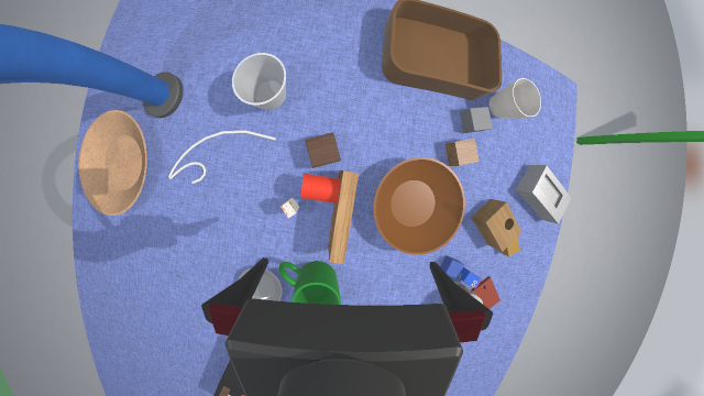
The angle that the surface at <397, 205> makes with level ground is 1 degree.
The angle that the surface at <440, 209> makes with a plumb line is 44 degrees.
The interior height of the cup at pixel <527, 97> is 9.4 cm.
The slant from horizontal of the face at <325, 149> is 0 degrees.
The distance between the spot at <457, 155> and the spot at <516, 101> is 19.5 cm.
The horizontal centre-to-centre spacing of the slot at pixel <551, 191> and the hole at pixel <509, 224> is 13.4 cm.
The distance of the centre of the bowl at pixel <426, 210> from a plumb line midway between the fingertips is 14.9 cm.
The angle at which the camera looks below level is 81 degrees.
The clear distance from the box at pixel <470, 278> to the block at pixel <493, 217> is 6.6 cm.
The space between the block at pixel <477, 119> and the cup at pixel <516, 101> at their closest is 2.7 cm.
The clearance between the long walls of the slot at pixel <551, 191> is 3.5 cm.
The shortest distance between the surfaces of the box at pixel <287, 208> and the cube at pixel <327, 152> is 6.2 cm.
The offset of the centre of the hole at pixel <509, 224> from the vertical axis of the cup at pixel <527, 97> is 23.9 cm.
